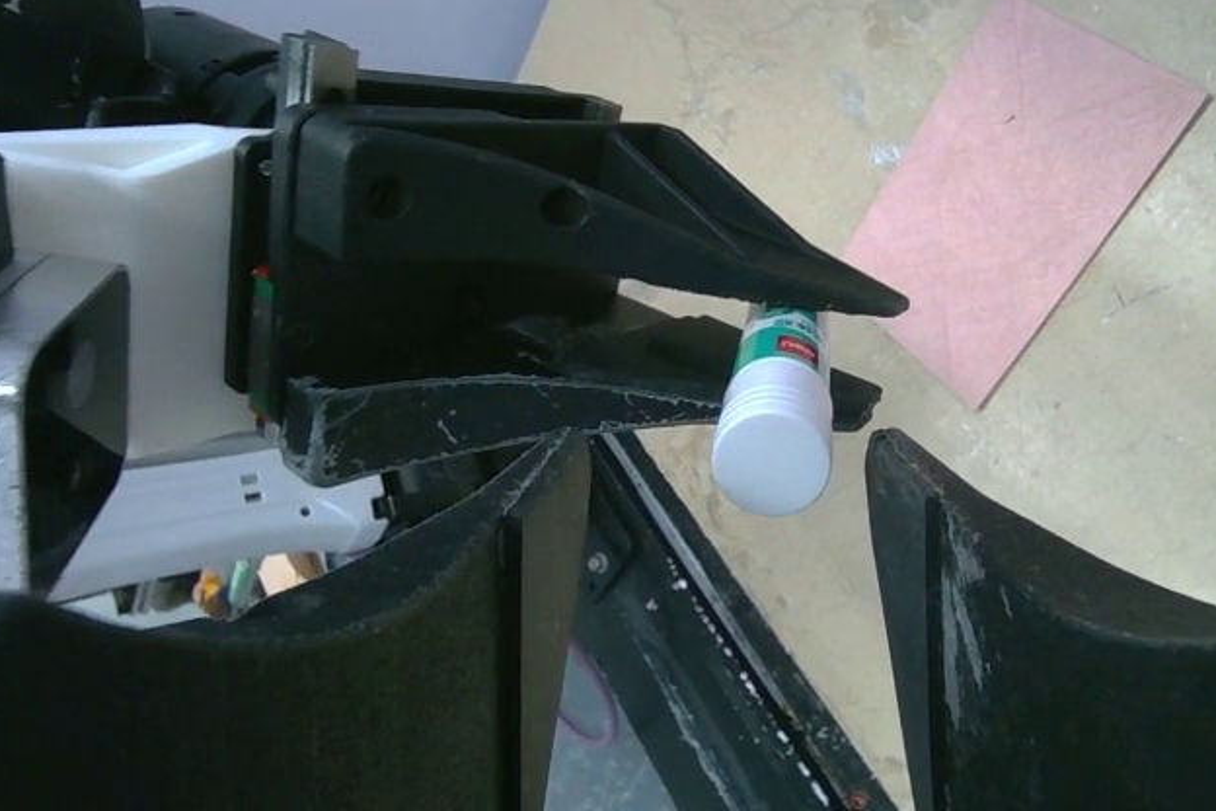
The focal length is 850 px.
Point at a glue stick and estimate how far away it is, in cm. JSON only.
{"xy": [770, 455], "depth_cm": 13.8}
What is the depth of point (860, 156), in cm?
44.6
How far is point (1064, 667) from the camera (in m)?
0.06
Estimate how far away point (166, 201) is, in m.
0.14
